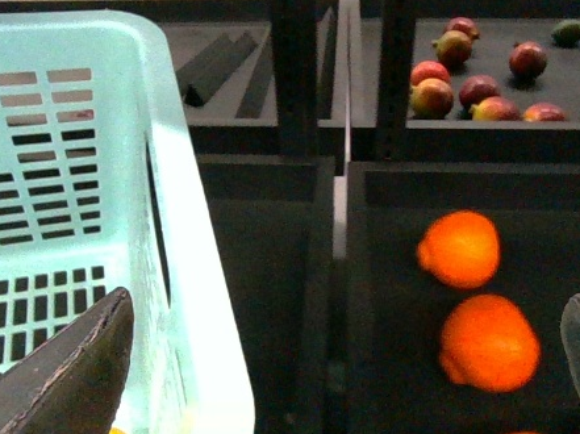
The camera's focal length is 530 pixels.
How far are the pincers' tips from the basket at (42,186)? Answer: Approximately 32.9 cm.
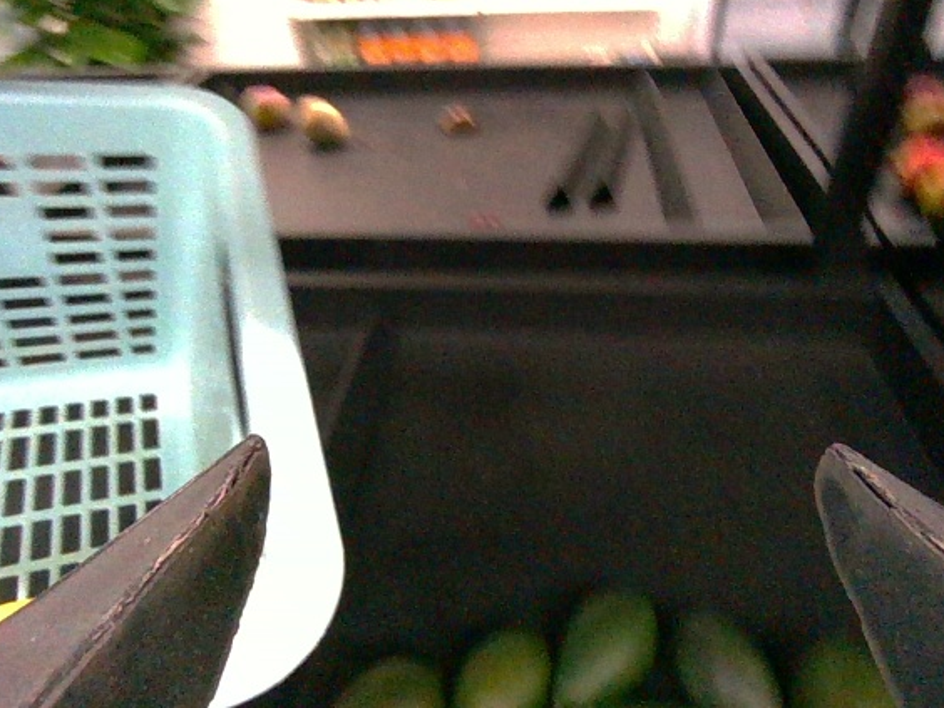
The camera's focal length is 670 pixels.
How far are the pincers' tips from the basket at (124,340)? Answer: Approximately 35.4 cm.
